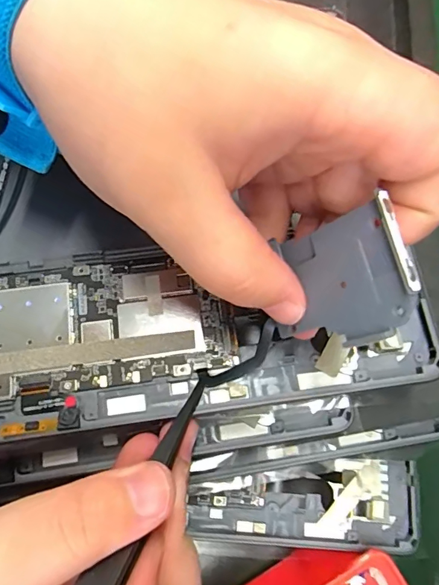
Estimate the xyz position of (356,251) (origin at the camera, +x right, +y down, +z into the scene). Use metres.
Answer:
(0.035, -0.011, 0.114)

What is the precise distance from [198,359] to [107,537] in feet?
0.211

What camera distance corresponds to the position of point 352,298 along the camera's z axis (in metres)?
0.117

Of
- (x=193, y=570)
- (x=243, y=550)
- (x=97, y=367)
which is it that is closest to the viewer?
(x=193, y=570)

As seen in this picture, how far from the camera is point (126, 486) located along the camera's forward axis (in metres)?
0.111

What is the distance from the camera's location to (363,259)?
0.365 ft

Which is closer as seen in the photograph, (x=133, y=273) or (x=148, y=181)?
(x=148, y=181)

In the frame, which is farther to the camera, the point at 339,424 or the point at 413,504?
the point at 413,504

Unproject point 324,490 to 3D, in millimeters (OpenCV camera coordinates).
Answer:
(49, 93, 207)

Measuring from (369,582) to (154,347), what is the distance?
18.7 cm

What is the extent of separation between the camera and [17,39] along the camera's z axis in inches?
3.94

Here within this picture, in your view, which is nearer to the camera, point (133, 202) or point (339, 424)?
point (133, 202)

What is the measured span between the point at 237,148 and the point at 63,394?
10.2 cm

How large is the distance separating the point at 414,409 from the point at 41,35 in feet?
0.571

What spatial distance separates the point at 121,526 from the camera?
106 millimetres

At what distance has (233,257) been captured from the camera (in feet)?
0.358

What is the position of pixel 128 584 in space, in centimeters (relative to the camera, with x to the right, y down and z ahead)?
(-2.2, 7.2, 10.8)

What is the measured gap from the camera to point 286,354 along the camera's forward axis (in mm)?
156

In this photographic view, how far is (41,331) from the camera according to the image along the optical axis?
6.08 inches

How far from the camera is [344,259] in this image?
0.386 feet

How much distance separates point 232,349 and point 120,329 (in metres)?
0.040

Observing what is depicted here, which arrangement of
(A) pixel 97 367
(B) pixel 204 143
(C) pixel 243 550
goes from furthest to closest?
(C) pixel 243 550 → (A) pixel 97 367 → (B) pixel 204 143

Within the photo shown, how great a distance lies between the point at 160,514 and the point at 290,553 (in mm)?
116
